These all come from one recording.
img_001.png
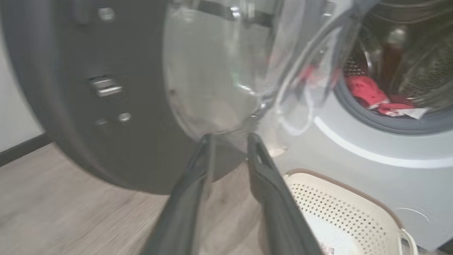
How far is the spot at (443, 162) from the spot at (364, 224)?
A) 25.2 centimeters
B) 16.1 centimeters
A) 25.2 centimeters
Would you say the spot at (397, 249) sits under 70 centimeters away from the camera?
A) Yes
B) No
A) Yes
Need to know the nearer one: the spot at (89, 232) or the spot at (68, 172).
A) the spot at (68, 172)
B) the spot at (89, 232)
B) the spot at (89, 232)
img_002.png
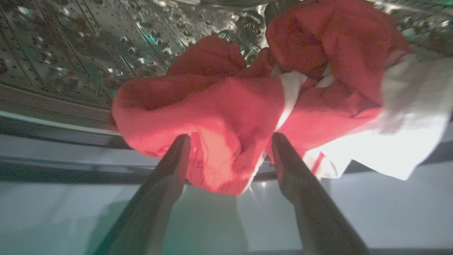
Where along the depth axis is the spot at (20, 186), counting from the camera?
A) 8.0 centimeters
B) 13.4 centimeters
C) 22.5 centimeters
B) 13.4 centimeters
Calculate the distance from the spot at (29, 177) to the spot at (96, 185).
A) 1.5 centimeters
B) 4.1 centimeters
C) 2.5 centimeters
B) 4.1 centimeters
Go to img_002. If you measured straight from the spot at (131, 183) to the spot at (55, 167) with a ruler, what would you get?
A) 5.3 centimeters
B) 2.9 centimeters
A) 5.3 centimeters
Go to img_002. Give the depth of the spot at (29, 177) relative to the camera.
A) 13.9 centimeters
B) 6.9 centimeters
A) 13.9 centimeters
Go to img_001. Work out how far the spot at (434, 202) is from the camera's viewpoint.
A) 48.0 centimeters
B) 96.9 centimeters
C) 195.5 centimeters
A) 48.0 centimeters
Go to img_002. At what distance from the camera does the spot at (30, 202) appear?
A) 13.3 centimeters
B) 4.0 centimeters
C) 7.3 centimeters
A) 13.3 centimeters
